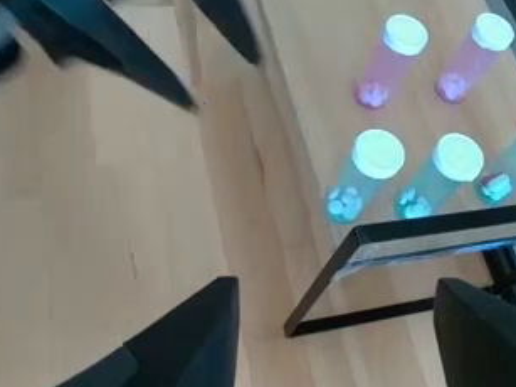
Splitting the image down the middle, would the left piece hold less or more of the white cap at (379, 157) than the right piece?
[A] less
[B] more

A

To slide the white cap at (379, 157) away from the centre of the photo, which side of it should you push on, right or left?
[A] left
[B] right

A

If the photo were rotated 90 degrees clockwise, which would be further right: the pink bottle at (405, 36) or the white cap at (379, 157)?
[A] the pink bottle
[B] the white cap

A

